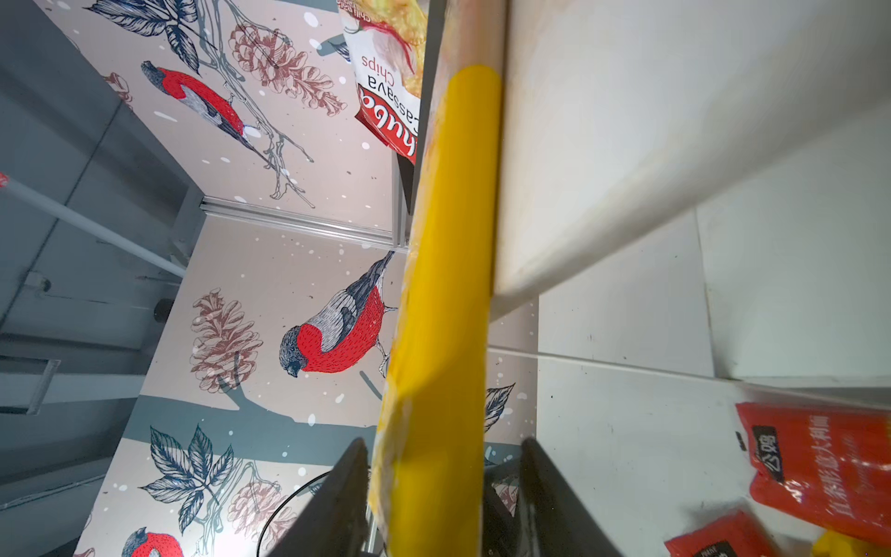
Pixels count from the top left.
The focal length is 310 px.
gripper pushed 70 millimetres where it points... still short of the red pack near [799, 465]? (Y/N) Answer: Y
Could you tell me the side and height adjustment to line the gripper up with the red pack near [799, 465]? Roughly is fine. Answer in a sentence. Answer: The offset is 283 millimetres right and 150 millimetres down.
